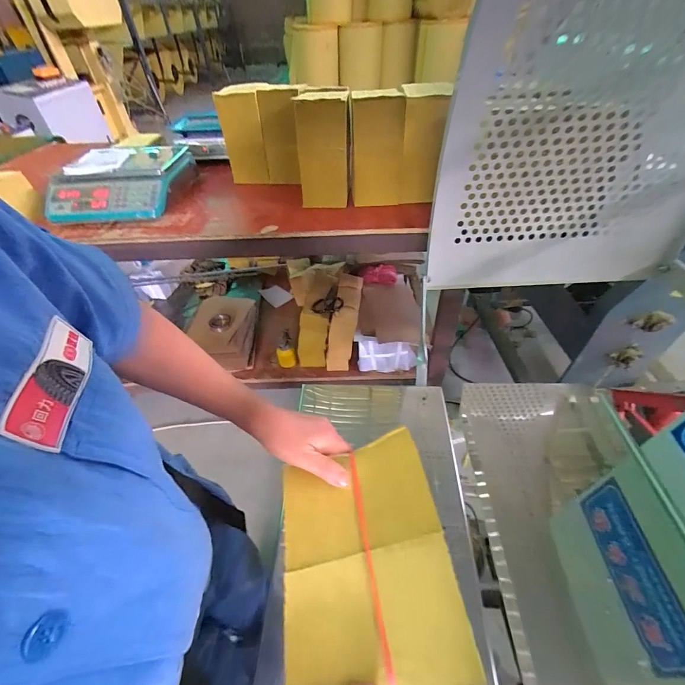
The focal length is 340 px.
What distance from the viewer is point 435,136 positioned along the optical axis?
0.83 m

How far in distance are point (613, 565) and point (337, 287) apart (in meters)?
0.95

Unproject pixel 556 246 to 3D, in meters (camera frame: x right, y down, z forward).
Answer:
(0.416, -0.187, 0.653)

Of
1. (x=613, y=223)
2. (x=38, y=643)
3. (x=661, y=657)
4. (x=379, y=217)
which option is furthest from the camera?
(x=379, y=217)

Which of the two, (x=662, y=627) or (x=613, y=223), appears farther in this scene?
(x=613, y=223)

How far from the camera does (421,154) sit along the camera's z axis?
87.2 centimetres

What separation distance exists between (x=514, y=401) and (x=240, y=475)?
91.3 cm

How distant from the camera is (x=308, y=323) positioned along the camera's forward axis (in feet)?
3.55

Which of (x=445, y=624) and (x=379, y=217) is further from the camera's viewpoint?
(x=379, y=217)

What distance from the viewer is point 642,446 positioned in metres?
0.50

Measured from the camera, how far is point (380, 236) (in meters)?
0.79

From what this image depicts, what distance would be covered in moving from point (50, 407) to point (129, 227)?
2.711 feet

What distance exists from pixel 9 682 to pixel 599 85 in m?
0.76

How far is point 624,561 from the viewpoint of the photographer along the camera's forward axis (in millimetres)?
520

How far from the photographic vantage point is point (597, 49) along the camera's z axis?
0.42m

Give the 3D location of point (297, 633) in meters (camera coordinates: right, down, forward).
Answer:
(-0.039, 0.253, 0.292)

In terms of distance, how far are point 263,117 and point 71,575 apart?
1047 millimetres

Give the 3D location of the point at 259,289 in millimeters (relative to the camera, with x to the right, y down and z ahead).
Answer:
(-377, -242, 1528)

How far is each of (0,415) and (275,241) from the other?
0.70 metres

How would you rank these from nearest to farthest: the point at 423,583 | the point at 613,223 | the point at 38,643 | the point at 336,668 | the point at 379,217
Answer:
the point at 38,643 < the point at 336,668 < the point at 423,583 < the point at 613,223 < the point at 379,217

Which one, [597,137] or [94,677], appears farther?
[597,137]

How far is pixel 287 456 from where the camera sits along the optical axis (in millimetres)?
374

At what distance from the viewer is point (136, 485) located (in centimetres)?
19.9
